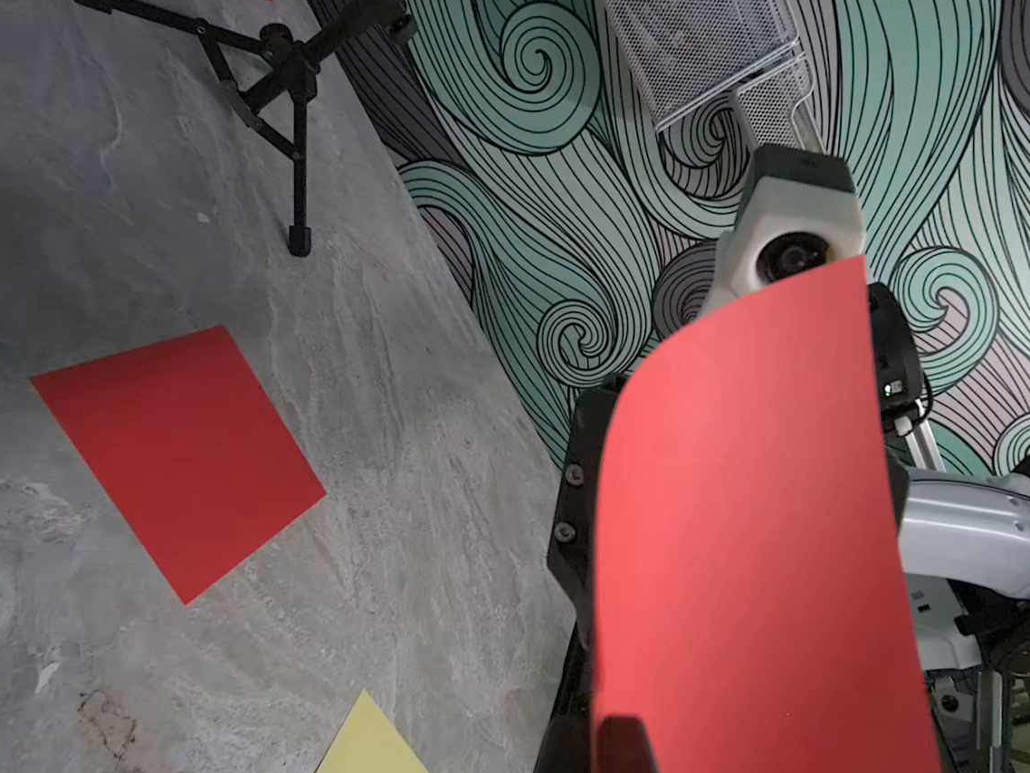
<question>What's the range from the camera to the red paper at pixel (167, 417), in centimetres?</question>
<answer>33.1 centimetres</answer>
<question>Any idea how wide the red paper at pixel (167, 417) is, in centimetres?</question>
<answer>11.0 centimetres</answer>
